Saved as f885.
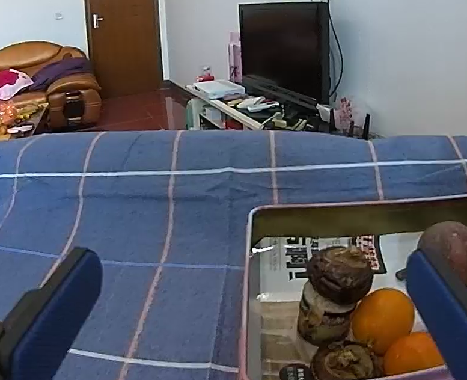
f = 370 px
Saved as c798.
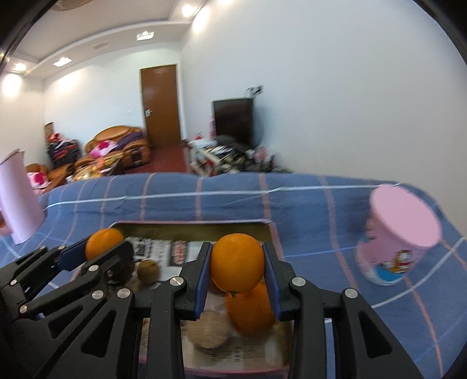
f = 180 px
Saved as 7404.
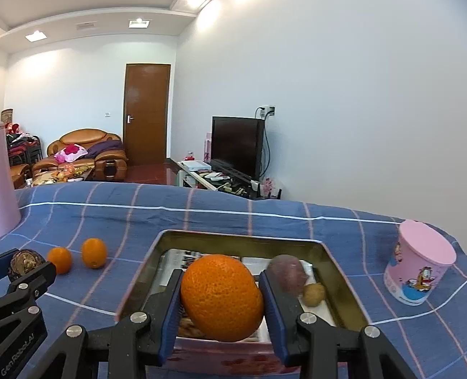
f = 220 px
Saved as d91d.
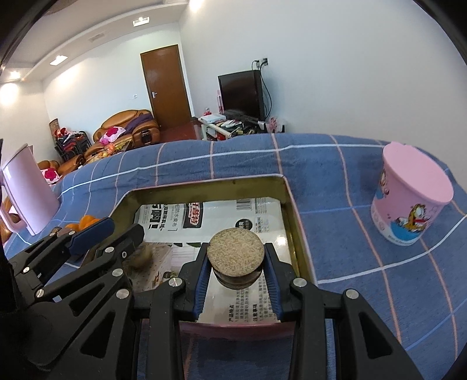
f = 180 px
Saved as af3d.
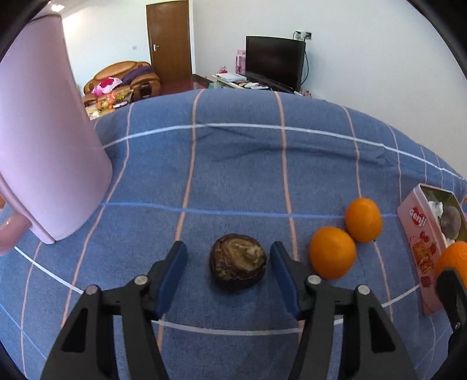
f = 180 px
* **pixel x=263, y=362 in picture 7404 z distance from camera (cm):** 12
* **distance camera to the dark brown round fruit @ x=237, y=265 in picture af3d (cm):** 10
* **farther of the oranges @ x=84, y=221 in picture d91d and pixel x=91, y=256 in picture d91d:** oranges @ x=84, y=221 in picture d91d
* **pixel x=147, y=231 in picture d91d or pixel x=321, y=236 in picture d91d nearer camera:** pixel x=321, y=236 in picture d91d
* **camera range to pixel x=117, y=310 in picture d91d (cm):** 5
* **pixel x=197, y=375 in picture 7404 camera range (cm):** 12
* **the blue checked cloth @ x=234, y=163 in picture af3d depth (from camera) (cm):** 17
